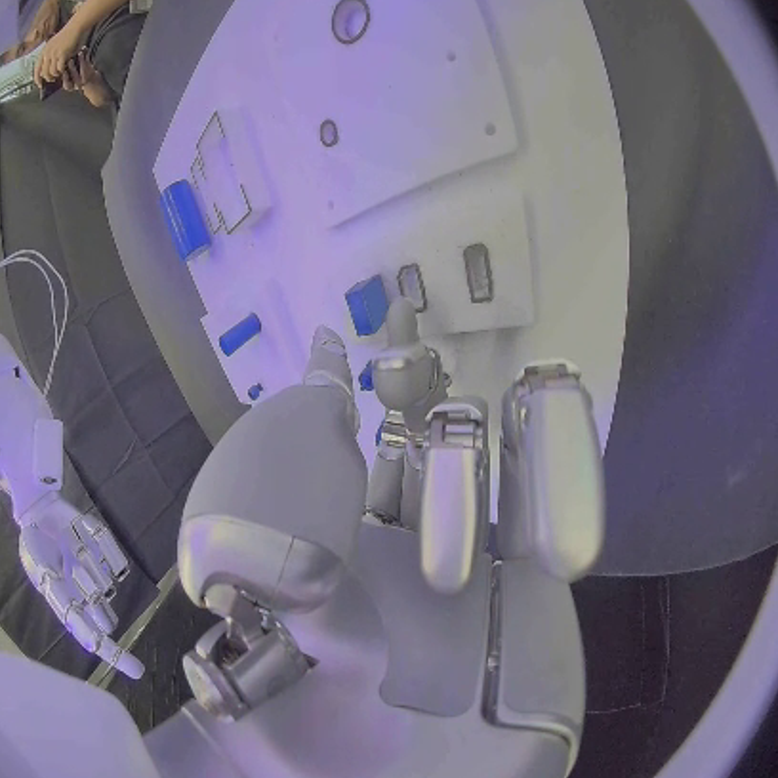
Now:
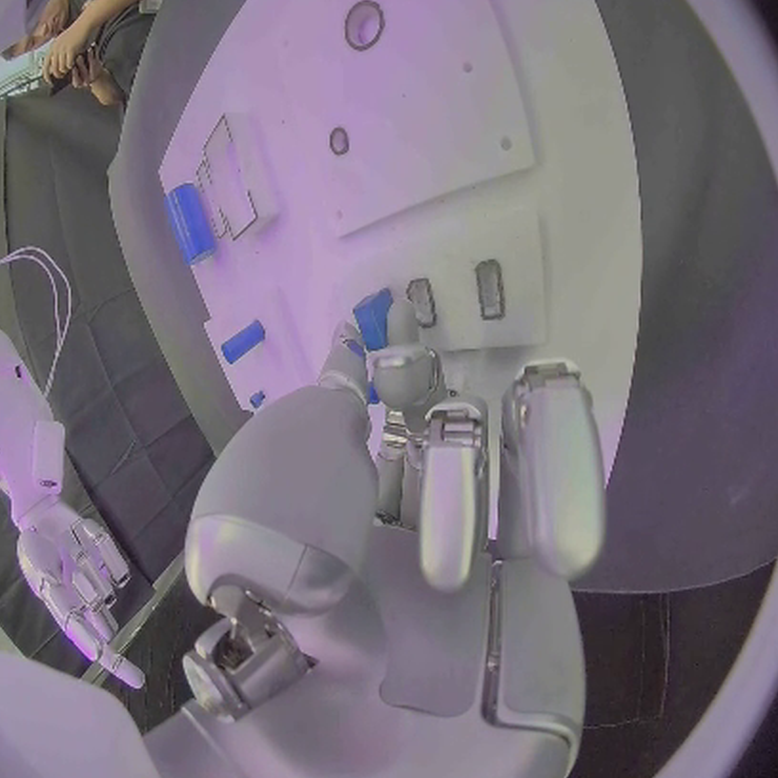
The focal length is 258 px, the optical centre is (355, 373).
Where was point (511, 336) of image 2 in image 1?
[501, 318]
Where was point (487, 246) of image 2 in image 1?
[474, 231]
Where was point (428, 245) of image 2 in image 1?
[417, 231]
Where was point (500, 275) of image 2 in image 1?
[488, 258]
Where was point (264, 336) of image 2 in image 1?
[260, 328]
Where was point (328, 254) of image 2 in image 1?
[321, 244]
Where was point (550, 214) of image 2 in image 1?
[535, 197]
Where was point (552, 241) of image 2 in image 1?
[538, 223]
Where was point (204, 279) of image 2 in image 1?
[200, 274]
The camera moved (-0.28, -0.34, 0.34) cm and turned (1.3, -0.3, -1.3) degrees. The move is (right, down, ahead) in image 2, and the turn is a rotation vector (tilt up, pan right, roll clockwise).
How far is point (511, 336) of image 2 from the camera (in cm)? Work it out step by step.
In image 1: (501, 318)
Lens distortion: too large to triangulate
Estimated depth ≈ 11.4 cm
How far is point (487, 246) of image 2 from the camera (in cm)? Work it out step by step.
In image 1: (474, 231)
Lens distortion: too large to triangulate
Estimated depth ≈ 10.4 cm
